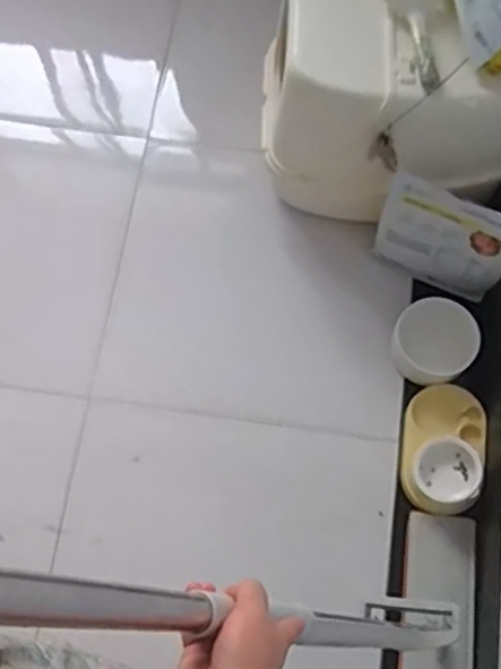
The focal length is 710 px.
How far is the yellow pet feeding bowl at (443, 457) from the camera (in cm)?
132.5
